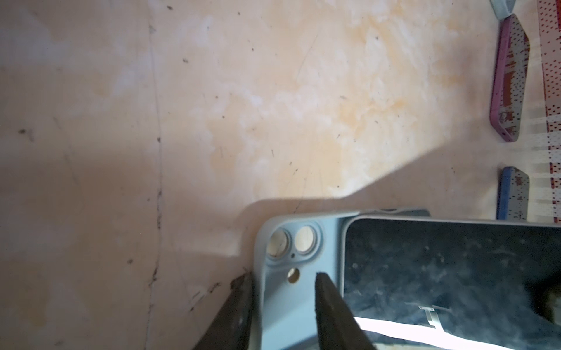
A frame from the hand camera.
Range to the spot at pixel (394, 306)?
I'd estimate 4.1 inches.
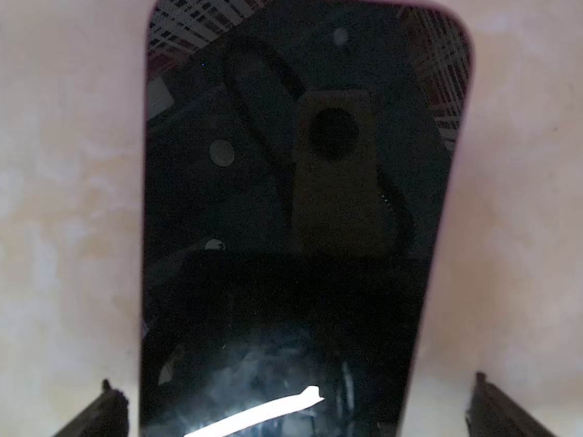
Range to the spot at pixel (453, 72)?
I'd estimate 3.2 inches.
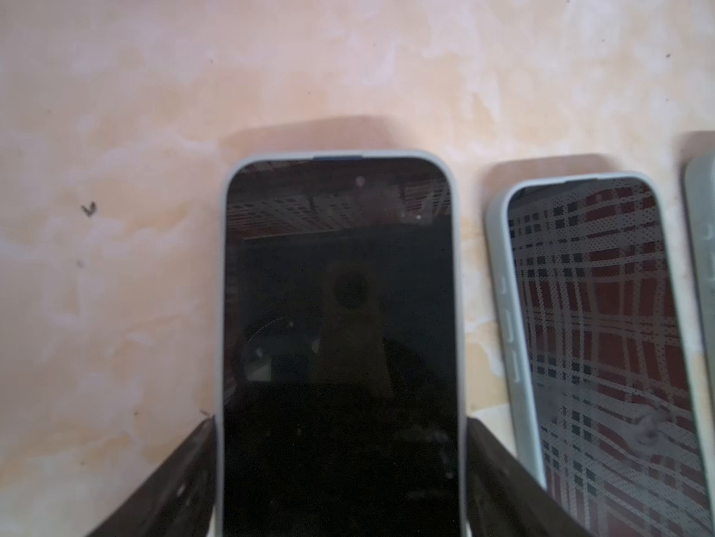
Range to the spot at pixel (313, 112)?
I'd estimate 4.4 inches.
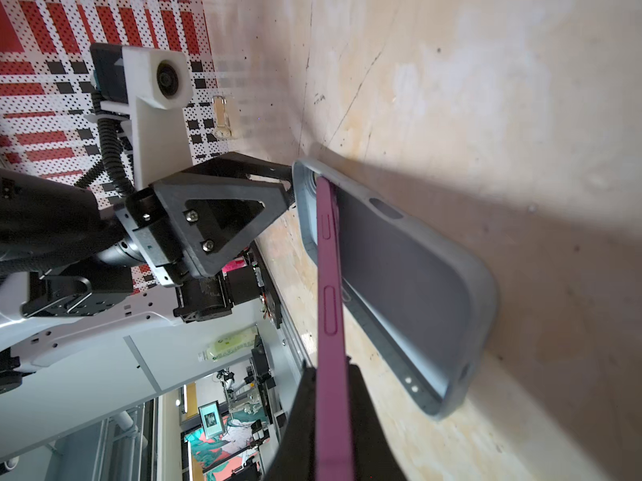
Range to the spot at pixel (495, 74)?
I'd estimate 2.5 inches.
